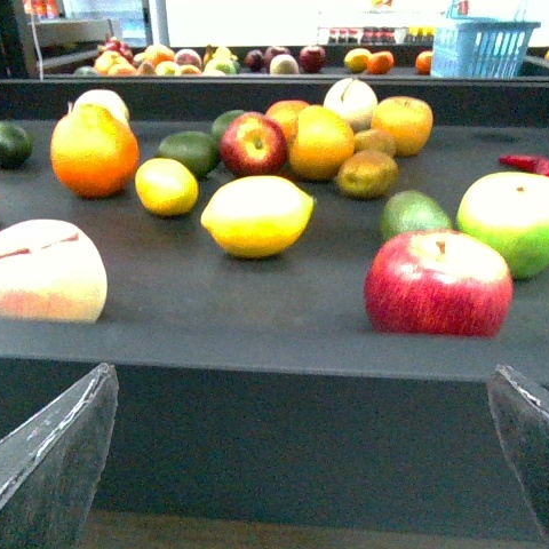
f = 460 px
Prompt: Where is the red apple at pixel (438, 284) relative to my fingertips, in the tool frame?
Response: right: 8.2 cm / down: 4.9 cm / forward: 12.5 cm

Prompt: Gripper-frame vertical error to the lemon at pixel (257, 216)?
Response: down: 6.7 cm

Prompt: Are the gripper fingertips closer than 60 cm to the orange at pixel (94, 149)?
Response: yes

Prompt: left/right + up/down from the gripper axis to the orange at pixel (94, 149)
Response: left: 18.6 cm / down: 5.0 cm

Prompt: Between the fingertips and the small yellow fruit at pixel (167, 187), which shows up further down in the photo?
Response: the fingertips

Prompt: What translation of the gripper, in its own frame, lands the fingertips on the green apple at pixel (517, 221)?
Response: right: 17.4 cm / down: 5.6 cm / forward: 22.6 cm

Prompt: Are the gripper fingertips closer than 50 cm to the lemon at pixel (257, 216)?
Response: yes

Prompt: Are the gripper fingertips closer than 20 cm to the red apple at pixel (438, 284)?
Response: yes

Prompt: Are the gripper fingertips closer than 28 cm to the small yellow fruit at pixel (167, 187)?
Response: no

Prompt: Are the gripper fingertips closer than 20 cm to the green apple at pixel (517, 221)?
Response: no

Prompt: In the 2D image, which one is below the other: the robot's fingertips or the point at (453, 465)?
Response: the point at (453, 465)

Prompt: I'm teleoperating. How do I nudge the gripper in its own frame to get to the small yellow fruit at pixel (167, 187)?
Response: left: 10.1 cm / down: 7.2 cm / forward: 34.9 cm

